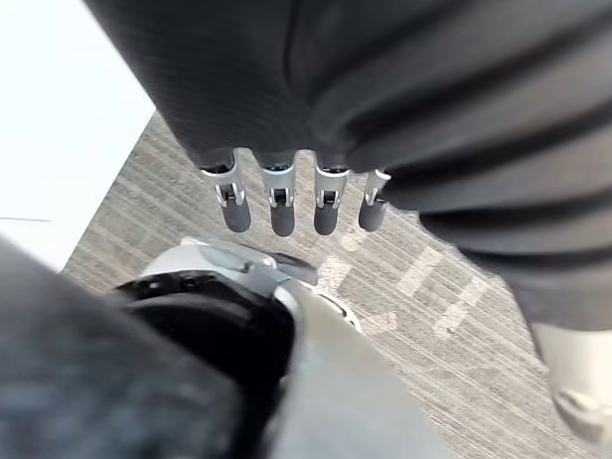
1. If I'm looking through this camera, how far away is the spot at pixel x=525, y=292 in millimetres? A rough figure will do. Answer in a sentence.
The spot at pixel x=525, y=292 is at a depth of 64 millimeters.
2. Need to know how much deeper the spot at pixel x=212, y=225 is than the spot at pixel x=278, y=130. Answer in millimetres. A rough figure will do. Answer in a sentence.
The front-to-back separation from the spot at pixel x=278, y=130 back to the spot at pixel x=212, y=225 is 580 millimeters.
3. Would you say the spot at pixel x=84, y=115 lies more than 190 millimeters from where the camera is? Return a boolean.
true
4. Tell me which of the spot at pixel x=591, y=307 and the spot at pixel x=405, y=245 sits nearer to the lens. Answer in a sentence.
In this photo, of the spot at pixel x=591, y=307 and the spot at pixel x=405, y=245, the one closer to the camera is the spot at pixel x=591, y=307.
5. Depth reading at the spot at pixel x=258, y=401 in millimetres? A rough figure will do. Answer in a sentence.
The z-distance from the camera to the spot at pixel x=258, y=401 is 70 millimeters.
